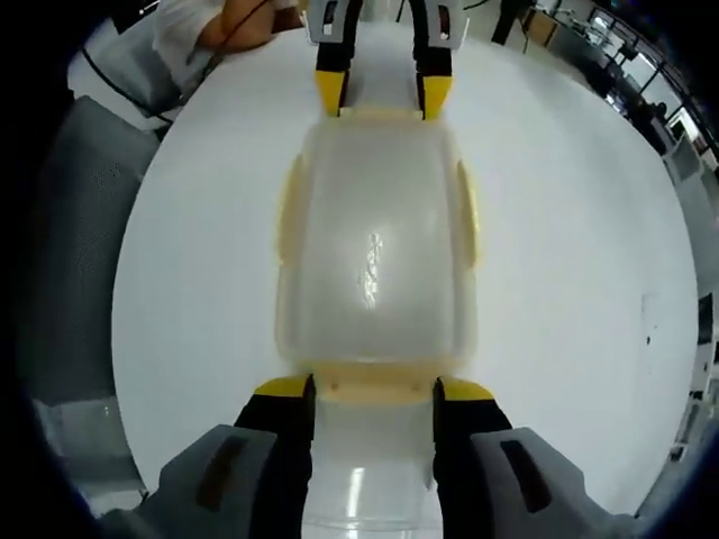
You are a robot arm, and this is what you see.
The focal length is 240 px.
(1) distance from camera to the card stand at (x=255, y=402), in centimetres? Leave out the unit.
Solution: No card stand in view
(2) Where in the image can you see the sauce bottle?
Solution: No sauce bottle visible
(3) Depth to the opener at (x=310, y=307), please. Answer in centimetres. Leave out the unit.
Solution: Not visible
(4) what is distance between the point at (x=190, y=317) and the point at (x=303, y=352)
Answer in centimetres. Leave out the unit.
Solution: 9
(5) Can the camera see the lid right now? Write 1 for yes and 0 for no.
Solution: 1
